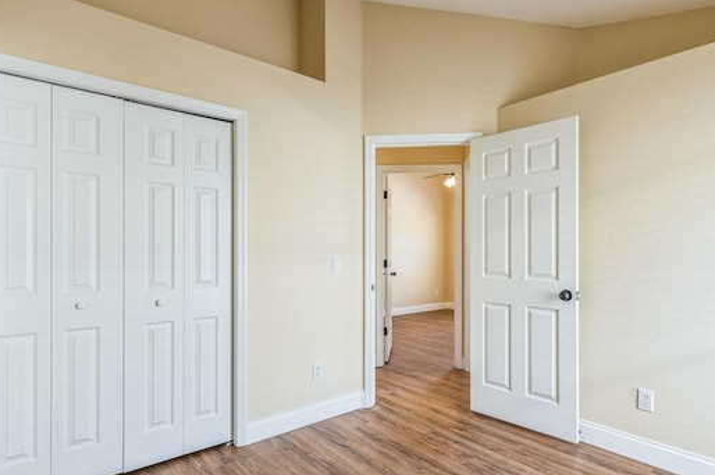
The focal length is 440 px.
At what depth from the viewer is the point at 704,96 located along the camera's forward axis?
2267 millimetres

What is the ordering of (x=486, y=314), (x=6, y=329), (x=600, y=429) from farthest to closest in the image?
(x=486, y=314), (x=600, y=429), (x=6, y=329)

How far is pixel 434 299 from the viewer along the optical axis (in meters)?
8.52

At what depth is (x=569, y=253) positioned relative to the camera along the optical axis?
274 cm

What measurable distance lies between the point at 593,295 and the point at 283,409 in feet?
7.09

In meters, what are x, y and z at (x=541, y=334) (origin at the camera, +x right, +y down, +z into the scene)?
(1.23, 0.65, 2.87)

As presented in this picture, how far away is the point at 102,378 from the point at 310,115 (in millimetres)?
2053

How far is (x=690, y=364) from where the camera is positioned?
2.29m

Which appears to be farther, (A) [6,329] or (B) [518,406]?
(B) [518,406]

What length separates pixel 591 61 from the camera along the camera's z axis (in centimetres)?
332

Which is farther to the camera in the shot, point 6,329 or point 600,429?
point 600,429

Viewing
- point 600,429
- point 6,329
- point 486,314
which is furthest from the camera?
point 486,314

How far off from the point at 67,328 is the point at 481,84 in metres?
3.06

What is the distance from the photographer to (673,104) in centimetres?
238

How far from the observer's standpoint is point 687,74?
233cm

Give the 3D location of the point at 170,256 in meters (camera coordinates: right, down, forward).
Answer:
(-1.07, 0.11, 2.62)

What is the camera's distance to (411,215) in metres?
8.24

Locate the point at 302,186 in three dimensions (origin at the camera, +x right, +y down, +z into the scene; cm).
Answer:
(-38, -35, 313)

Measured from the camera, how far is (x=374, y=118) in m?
3.47

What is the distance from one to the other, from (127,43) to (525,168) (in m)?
2.47

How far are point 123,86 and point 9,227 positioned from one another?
87 centimetres

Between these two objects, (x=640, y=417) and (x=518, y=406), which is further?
(x=518, y=406)

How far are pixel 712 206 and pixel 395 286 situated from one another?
5.91 metres
